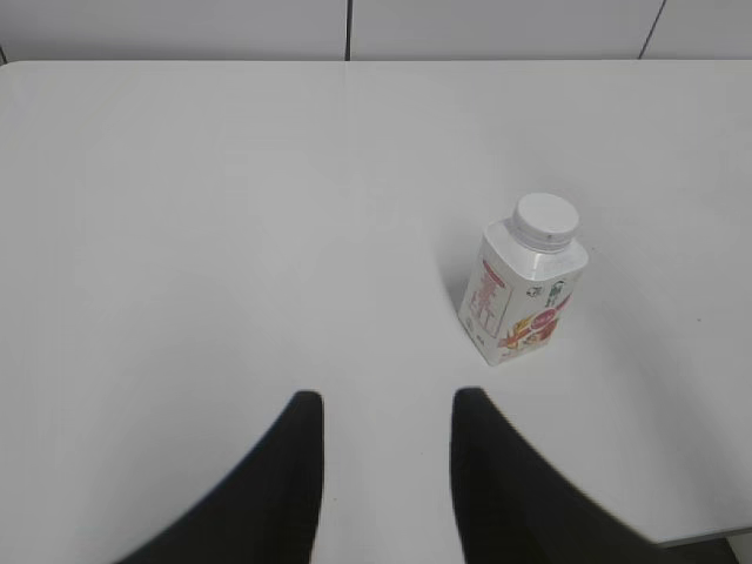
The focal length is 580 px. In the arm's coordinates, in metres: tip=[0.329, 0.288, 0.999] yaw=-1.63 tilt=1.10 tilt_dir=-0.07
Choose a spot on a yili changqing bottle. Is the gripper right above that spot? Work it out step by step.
Yili changqing bottle: at (522, 287)
Going straight down, the gripper lands: below the picture
Gap right in the picture ≈ 0.093 m
Gap up in the picture ≈ 0.182 m
Picture right, in the arm's axes = (cos(yaw), sin(yaw)) = (cos(-1.63), sin(-1.63)) = (-0.059, -0.998)
Picture up, in the arm's axes = (-sin(yaw), cos(yaw)) = (0.998, -0.059)
Move = gap right · picture right + gap up · picture up = 0.093 · (-0.059, -0.998) + 0.182 · (0.998, -0.059) = (0.176, -0.104) m
Target = tip + move = (0.329, 0.288) + (0.176, -0.104) = (0.505, 0.184) m
Distance to move = √(0.176² + (-0.104)²) = 0.204 m
Lined up (within 0.02 m)? 0.204 ≥ 0.02, so no
